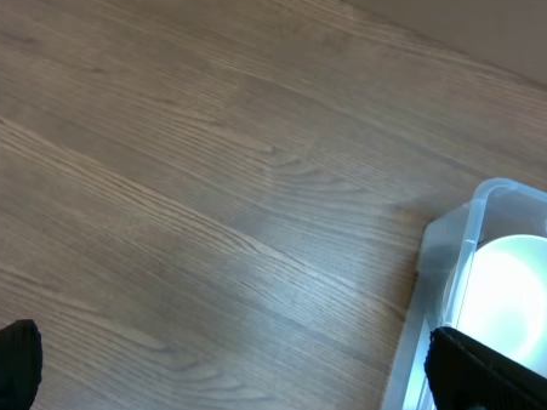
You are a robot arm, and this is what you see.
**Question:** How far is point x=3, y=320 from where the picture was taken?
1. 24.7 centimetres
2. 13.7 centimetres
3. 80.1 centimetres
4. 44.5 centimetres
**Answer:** 4

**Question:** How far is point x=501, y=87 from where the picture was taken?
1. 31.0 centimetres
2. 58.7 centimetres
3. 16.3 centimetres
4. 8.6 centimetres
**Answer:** 2

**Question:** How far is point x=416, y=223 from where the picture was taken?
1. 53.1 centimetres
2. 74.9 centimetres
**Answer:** 1

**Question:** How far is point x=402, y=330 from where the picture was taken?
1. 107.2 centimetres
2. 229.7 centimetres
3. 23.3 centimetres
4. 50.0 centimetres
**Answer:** 4

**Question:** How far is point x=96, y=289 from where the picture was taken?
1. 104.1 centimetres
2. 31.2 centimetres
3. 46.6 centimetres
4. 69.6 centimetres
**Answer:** 3

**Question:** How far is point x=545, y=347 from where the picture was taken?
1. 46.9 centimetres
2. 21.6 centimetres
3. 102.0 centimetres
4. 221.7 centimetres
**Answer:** 1

